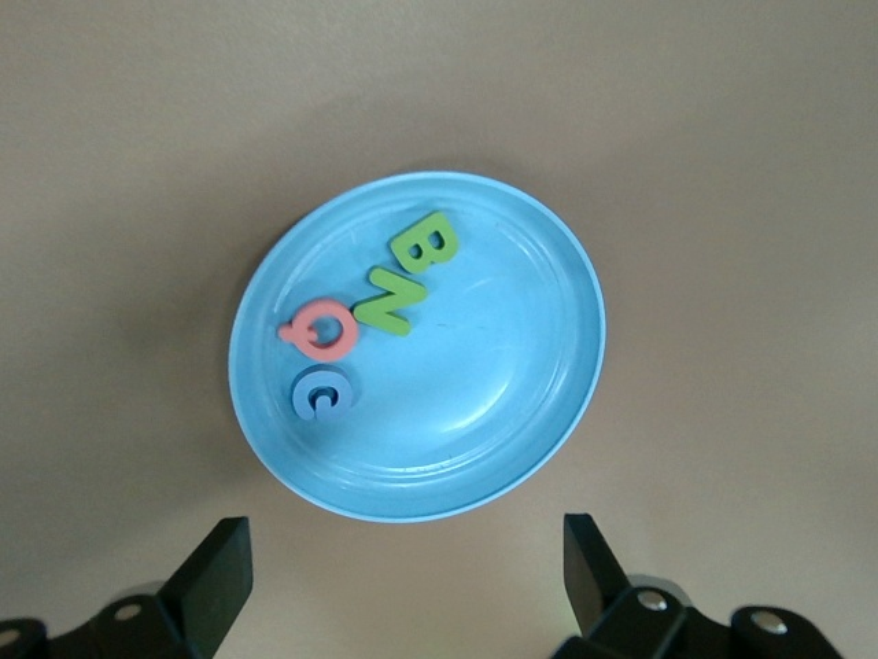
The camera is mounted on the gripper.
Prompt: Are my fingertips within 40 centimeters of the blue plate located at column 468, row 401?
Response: Yes

